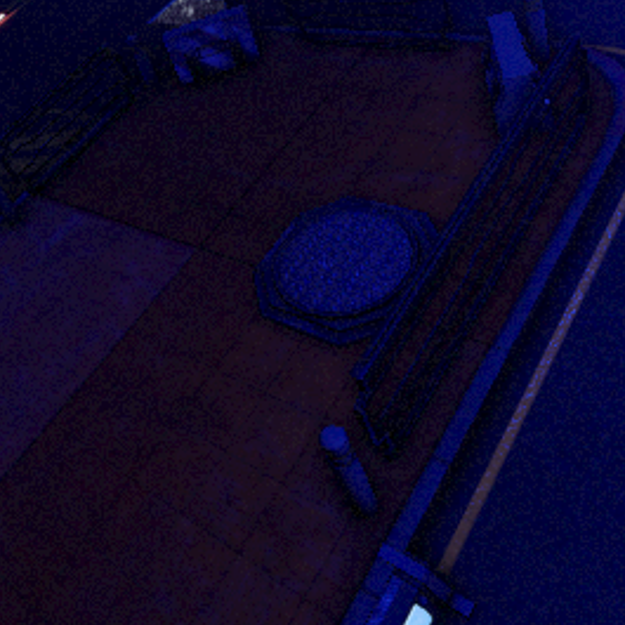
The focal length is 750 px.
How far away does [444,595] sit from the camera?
668 centimetres

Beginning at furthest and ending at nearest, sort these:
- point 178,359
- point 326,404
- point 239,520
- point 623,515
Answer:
1. point 178,359
2. point 326,404
3. point 239,520
4. point 623,515

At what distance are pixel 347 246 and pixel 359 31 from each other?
16.3ft

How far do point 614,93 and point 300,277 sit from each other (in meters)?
4.43

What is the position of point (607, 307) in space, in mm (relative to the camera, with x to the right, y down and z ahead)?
(2708, -153, 7981)

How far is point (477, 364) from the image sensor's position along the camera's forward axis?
7707 mm

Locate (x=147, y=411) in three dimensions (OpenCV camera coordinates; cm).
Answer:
(-181, 101, 832)

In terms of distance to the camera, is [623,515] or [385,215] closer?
[623,515]

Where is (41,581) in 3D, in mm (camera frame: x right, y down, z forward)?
(-2585, 2448, 7405)

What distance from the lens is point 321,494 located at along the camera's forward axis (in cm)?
728

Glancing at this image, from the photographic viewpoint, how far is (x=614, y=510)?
6.86 meters

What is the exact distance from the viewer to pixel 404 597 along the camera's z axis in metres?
6.60

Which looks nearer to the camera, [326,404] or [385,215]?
[326,404]

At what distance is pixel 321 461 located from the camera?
24.5 ft

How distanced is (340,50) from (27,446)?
24.9 ft

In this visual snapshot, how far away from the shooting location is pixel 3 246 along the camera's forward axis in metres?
11.0

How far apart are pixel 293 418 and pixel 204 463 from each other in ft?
3.20

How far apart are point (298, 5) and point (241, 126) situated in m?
3.90

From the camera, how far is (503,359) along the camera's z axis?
25.2ft

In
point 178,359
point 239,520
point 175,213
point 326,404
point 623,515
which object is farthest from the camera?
point 175,213

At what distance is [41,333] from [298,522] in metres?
4.30

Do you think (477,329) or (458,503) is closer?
(458,503)

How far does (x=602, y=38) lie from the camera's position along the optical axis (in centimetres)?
1057
